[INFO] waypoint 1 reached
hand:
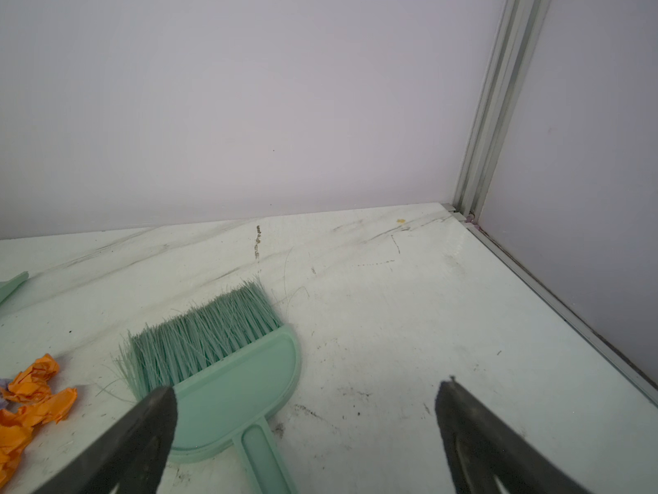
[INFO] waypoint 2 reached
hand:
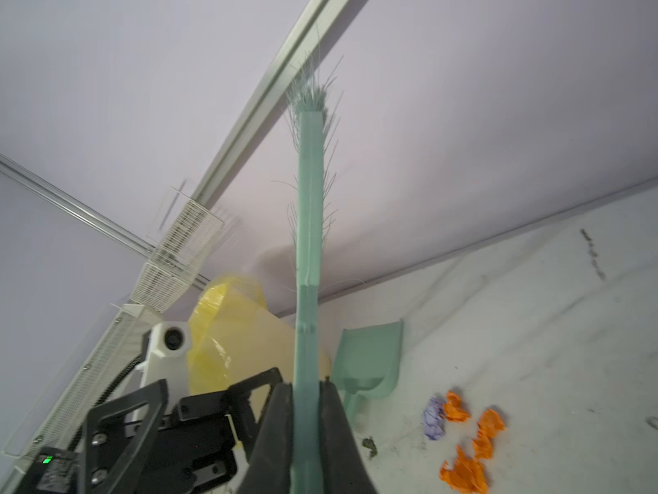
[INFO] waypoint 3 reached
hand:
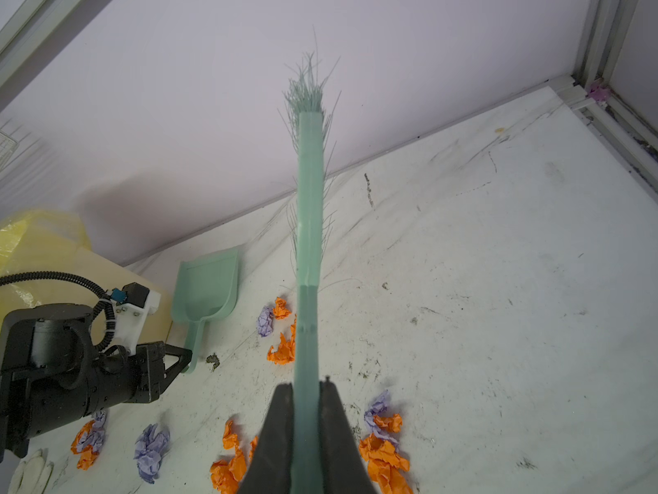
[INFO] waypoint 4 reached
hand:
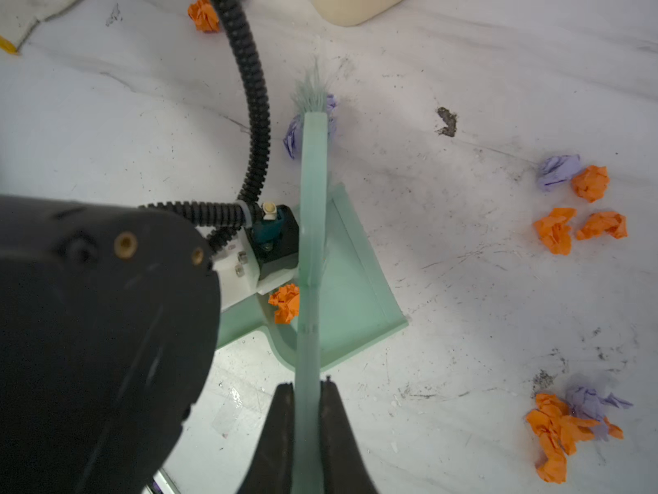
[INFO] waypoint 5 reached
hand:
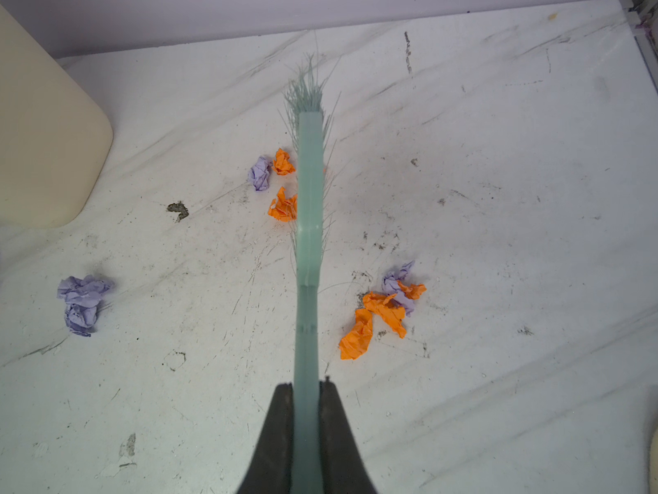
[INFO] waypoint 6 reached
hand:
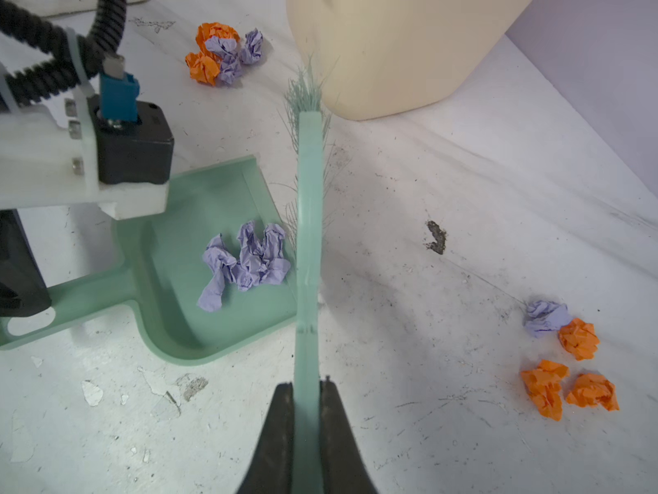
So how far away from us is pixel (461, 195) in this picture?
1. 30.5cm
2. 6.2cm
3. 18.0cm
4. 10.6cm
1.
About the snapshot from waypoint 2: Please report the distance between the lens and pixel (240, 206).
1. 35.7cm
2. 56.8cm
2.
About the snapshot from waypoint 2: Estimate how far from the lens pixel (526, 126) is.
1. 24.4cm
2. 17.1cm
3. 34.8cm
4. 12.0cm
3.
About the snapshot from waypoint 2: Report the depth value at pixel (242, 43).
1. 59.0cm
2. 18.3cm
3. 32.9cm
3.
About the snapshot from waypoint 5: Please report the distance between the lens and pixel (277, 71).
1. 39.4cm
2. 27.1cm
1.
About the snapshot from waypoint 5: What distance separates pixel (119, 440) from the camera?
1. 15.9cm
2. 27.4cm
2.
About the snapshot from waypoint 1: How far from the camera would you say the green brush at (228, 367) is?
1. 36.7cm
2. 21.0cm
2.
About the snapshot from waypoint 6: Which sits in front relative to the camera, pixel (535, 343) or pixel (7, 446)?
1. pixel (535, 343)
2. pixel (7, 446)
2.
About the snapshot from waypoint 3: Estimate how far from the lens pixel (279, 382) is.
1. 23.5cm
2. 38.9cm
2.
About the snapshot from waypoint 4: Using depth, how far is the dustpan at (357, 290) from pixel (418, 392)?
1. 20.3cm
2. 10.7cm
2.
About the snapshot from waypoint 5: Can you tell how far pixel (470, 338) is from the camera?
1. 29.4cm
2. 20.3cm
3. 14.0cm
1.
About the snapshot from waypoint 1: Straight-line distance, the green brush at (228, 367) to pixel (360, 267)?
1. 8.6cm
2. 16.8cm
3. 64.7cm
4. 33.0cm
2.
